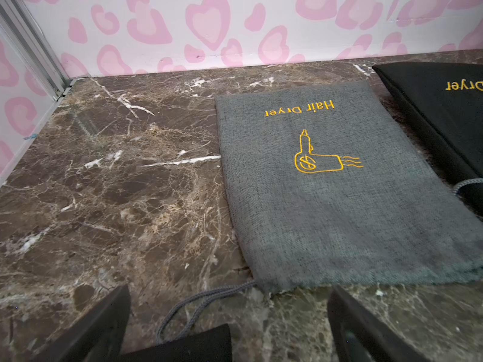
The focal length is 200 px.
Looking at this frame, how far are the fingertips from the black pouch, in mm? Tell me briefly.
roughly 344 mm
